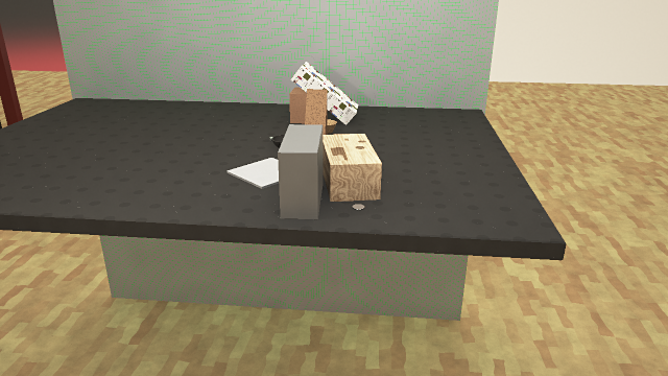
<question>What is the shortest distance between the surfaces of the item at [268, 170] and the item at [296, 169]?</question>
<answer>1.4 centimetres.</answer>
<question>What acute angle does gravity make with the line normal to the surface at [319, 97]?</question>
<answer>49 deg.</answer>
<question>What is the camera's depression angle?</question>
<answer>23 deg.</answer>
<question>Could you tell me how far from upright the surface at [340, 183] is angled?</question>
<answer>0 deg.</answer>
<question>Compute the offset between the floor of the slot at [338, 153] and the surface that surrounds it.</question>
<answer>1.4 centimetres.</answer>
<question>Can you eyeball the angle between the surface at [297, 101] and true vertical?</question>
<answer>0 deg.</answer>
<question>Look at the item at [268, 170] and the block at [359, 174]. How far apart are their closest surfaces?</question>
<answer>2.8 centimetres.</answer>
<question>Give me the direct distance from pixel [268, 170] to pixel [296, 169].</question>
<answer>21.9 centimetres.</answer>
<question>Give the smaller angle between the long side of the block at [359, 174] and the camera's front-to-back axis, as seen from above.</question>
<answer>7 deg.</answer>
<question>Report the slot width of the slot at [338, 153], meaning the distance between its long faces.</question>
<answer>2.3 centimetres.</answer>
